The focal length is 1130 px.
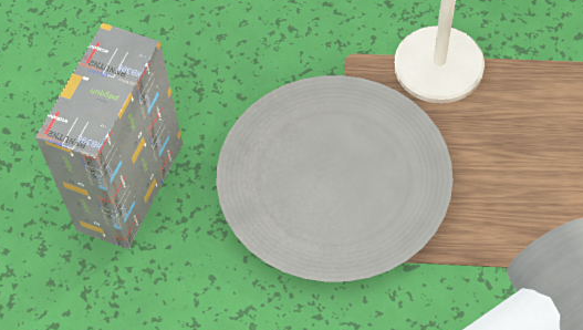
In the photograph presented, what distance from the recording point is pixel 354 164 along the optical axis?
129.0 centimetres

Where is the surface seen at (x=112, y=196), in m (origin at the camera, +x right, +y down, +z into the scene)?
(-0.183, 0.032, 1.151)

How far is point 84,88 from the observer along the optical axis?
1.115 meters

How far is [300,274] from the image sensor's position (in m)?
1.214

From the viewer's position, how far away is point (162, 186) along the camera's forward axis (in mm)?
1291

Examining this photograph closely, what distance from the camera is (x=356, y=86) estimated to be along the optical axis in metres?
1.332

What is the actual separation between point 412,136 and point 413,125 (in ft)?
0.047

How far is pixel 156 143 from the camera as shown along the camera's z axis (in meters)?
1.228

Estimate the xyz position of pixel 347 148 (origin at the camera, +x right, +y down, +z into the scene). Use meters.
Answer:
(0.065, -0.018, 1.300)

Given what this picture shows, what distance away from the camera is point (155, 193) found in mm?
1278

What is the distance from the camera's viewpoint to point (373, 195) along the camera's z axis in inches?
49.98

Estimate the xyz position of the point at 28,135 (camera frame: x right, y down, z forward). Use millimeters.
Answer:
(-311, -35, 1330)

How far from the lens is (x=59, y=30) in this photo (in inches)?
55.31
